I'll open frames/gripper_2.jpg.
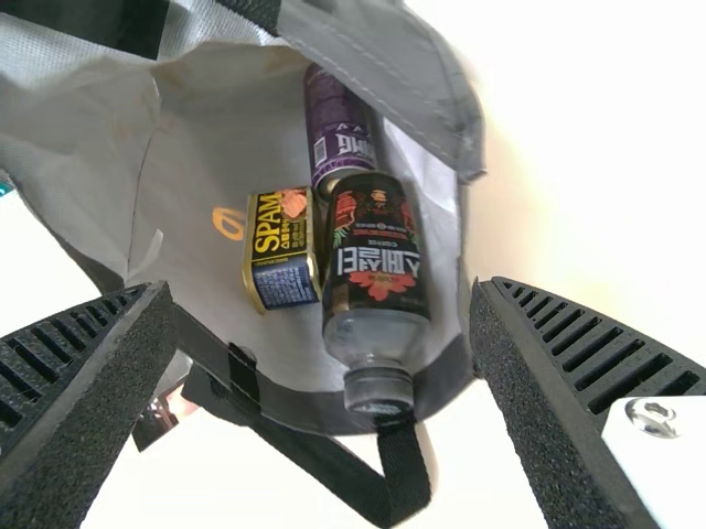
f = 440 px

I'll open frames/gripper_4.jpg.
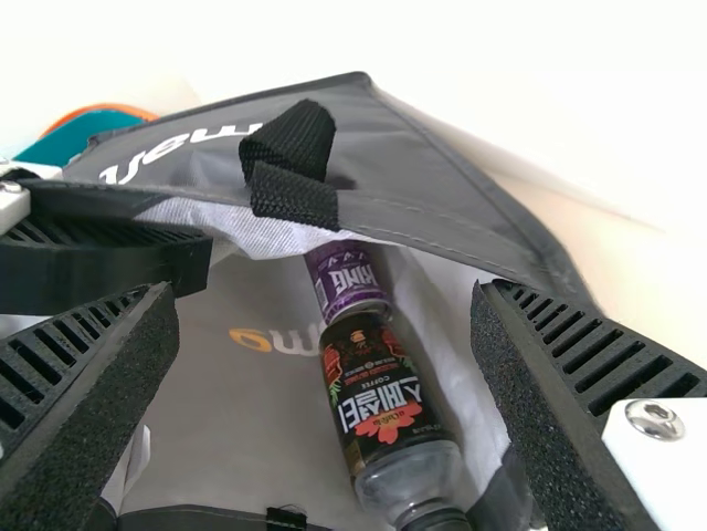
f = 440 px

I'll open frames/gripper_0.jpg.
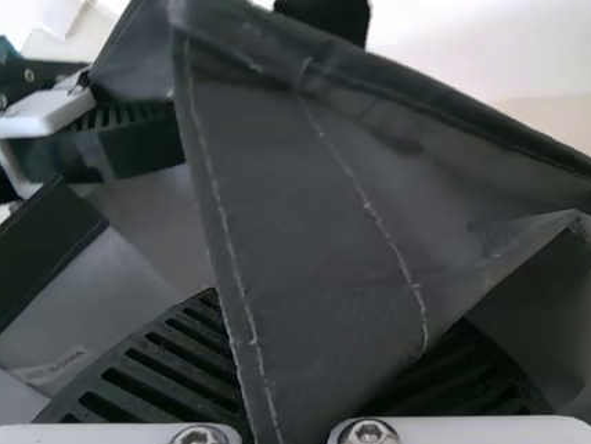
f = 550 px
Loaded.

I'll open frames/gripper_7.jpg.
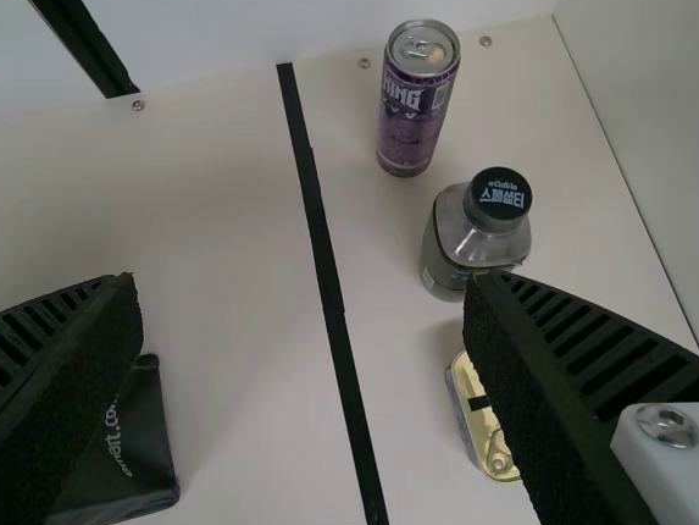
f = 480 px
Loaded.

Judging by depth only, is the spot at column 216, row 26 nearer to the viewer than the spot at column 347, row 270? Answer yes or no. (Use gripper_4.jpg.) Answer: No.
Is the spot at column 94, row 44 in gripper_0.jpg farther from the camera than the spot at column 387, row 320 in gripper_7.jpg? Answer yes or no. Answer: Yes.
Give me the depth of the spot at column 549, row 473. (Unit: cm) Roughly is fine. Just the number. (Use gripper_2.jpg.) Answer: 7
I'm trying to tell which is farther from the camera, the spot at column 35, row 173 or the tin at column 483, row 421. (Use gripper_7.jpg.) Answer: spot at column 35, row 173
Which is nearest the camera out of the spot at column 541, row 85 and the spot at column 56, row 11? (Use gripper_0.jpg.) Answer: spot at column 541, row 85
